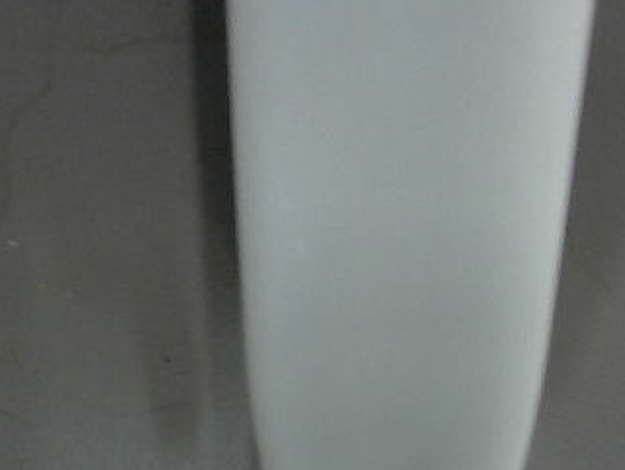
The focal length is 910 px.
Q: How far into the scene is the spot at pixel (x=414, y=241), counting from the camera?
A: 15.2 centimeters
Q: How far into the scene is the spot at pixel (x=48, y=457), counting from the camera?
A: 17.7 centimeters
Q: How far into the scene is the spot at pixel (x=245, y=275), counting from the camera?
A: 16.0 centimeters
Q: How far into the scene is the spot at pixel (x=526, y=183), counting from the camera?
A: 15.5 centimeters
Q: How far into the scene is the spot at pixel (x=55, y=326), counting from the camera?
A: 16.7 centimeters
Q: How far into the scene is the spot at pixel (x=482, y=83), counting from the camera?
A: 14.7 centimeters
